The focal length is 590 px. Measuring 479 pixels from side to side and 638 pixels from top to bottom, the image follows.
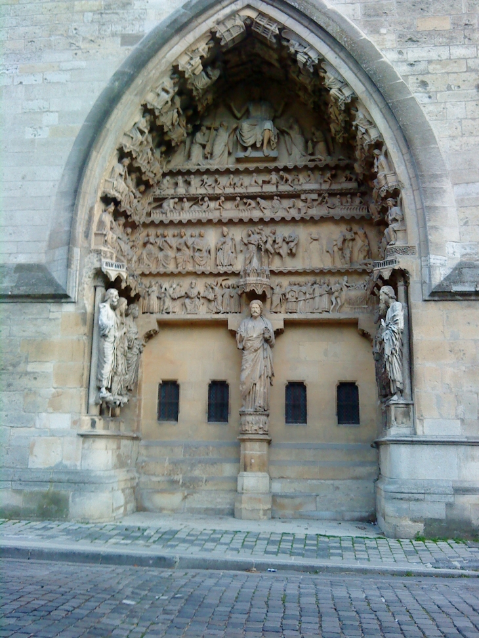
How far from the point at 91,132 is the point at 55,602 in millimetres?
7755

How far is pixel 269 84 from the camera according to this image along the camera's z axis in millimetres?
12453

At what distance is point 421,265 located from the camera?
31.3 feet

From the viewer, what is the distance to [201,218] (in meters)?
11.9

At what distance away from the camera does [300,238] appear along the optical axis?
11.7 meters

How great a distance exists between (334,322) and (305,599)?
20.2ft

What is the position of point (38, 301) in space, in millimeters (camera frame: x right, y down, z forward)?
(-3437, -303, 10148)

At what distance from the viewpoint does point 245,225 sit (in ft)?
39.1

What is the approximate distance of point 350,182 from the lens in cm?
1165

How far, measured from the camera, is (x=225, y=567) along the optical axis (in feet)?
23.6

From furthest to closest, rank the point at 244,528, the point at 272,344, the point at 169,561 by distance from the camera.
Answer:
1. the point at 272,344
2. the point at 244,528
3. the point at 169,561

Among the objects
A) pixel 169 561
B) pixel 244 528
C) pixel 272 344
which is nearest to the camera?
pixel 169 561

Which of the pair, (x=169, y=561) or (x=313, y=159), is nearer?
(x=169, y=561)

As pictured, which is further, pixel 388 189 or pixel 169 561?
pixel 388 189

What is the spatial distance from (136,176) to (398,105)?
4909 mm

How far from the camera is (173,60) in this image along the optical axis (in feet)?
35.3

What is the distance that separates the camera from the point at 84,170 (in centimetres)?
1039

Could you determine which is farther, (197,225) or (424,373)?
(197,225)

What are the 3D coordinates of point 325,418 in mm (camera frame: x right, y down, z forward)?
(1601, 1853, 11102)

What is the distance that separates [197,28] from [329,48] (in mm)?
2436

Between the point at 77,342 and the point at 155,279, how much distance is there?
2.46 meters

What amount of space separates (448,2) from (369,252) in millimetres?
4521

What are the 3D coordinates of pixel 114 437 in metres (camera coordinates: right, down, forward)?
(-2.12, 2.02, 10.09)
